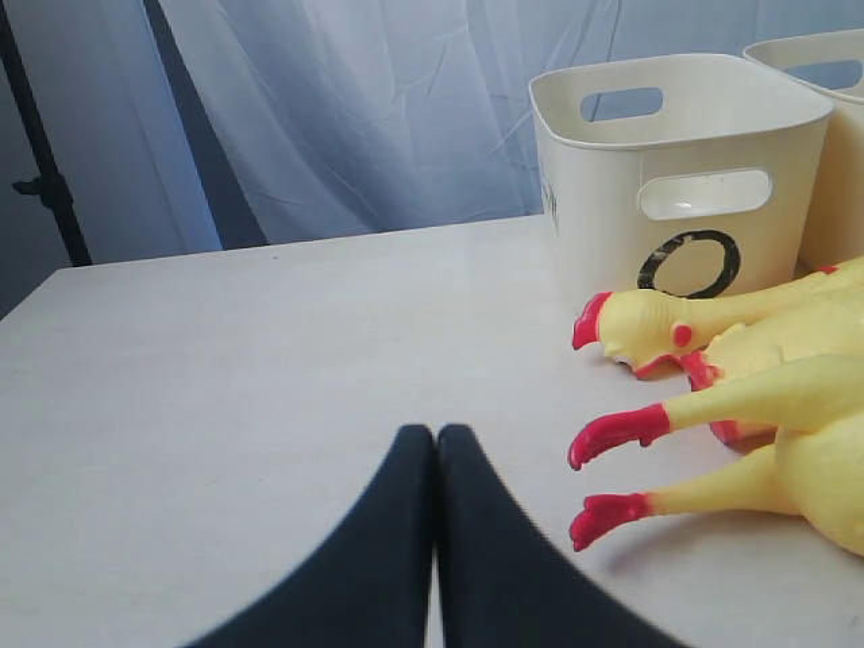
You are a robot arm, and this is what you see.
<question>Looking down the gripper's axis, how far ahead of the tips is the red feet at (616, 434)? Reply in plain English.</question>
<answer>14.7 centimeters more.</answer>
<question>Where does the red feet at (616, 434) sit, left or right, with respect to the gripper? Reply in plain English.</question>
<answer>The answer is right.</answer>
